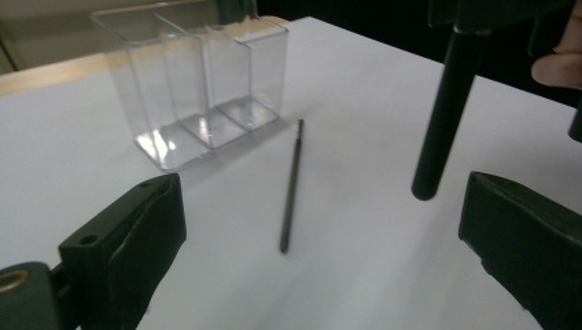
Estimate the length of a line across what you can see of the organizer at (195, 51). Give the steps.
Real size ≈ 13.3 cm
Edges: (120, 96), (286, 38)
Size in pixels = √((286 - 120)² + (96 - 38)²) = 176 px
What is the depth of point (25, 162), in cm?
22.4
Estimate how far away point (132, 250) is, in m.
0.065
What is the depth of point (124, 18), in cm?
20.1
